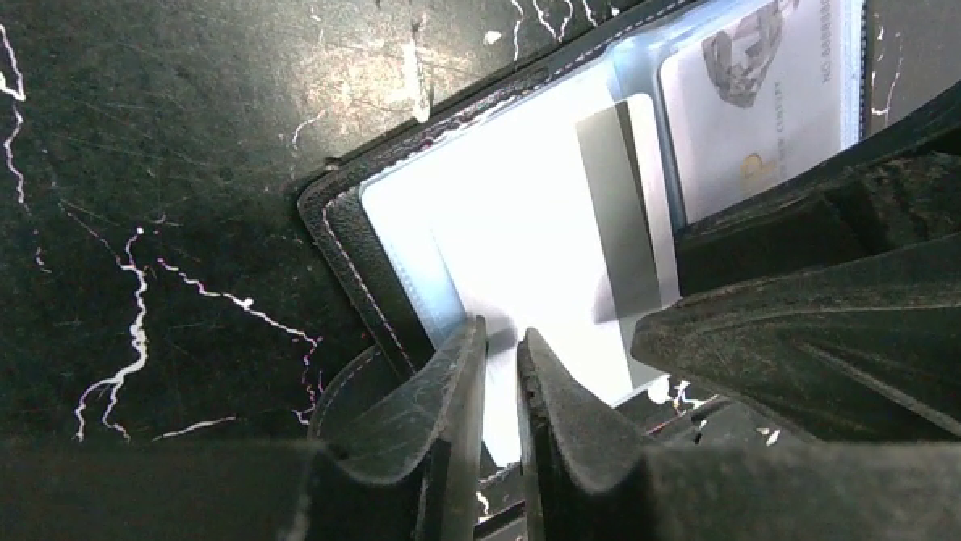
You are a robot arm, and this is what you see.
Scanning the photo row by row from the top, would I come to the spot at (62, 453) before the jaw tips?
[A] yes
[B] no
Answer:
B
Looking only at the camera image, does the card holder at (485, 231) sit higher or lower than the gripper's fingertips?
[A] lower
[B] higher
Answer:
B
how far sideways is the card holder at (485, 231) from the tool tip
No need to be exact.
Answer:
Left by 3 mm.
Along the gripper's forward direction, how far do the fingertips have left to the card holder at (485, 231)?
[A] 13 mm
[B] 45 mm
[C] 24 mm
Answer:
A
